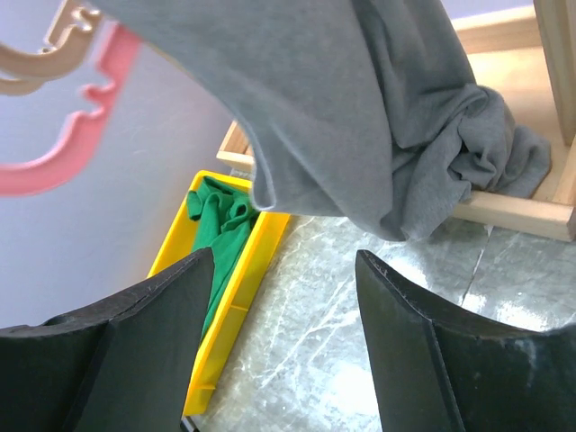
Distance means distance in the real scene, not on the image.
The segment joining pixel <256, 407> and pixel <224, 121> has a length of 21.3 inches.
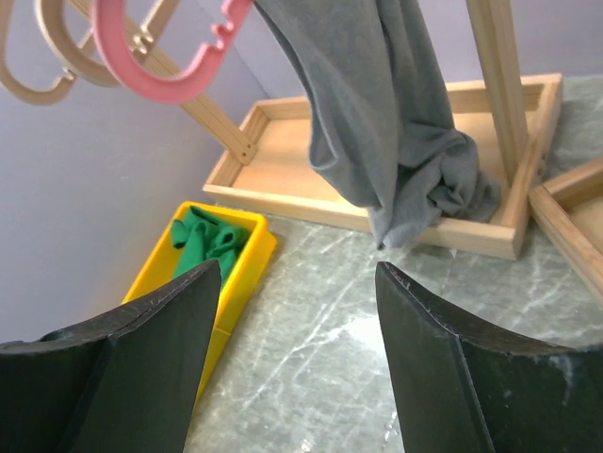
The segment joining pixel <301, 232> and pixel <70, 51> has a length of 16.3 inches.
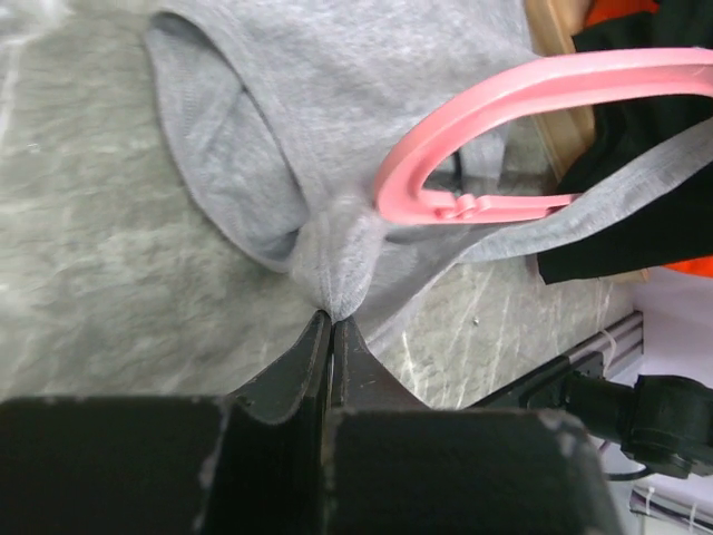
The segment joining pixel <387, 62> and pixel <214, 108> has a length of 4.1 inches.
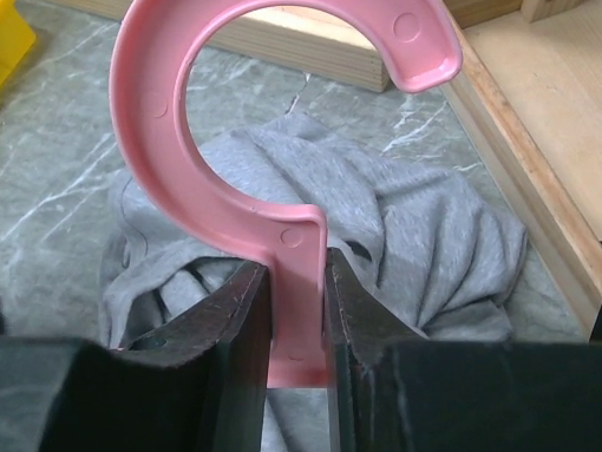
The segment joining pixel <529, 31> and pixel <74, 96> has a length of 16.4 inches.
